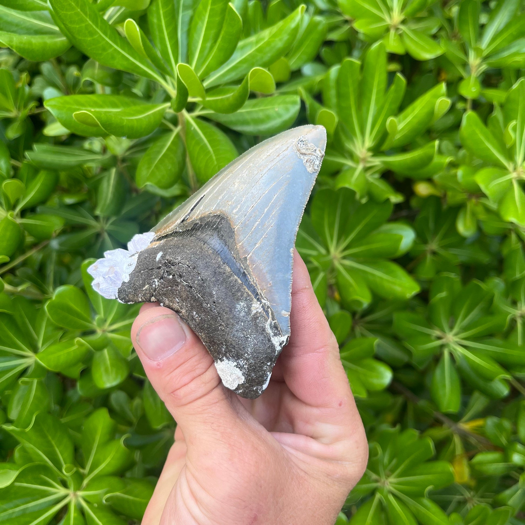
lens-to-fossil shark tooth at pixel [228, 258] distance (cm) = 23.5
